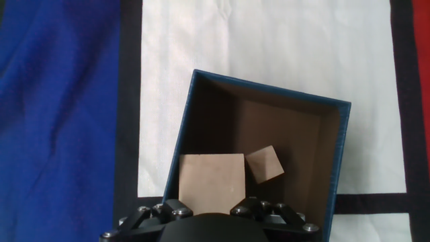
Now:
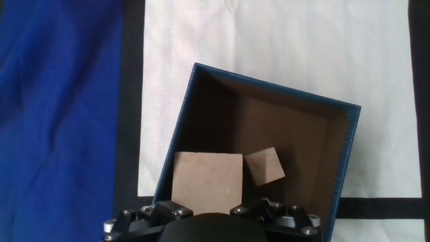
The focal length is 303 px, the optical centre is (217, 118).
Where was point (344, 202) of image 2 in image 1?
[335, 197]
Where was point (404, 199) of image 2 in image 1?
[391, 194]
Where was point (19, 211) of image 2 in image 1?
[20, 214]
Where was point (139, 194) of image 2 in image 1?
[139, 195]
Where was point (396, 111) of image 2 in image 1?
[382, 111]
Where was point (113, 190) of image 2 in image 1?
[113, 191]
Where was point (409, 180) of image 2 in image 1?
[394, 176]
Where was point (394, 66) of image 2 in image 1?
[378, 69]
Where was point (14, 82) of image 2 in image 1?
[15, 88]
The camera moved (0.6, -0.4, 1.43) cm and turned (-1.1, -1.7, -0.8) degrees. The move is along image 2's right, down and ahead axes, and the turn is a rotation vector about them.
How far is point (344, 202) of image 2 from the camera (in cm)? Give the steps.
In image 1: (335, 197)
Lens distortion: small
Without the rotation = (335, 197) rotated by (1.1, 1.7, 0.8) degrees = (344, 193)
Disparity in y = 193 - 202 = -9 px, too small to triangulate
Depth ≈ 31.6 cm
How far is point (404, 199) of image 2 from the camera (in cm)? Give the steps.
In image 1: (391, 194)
Lens distortion: small
Without the rotation = (391, 194) rotated by (1.1, 1.7, 0.8) degrees = (401, 192)
Disparity in y = 192 - 199 = -7 px, too small to triangulate
Depth ≈ 31.4 cm
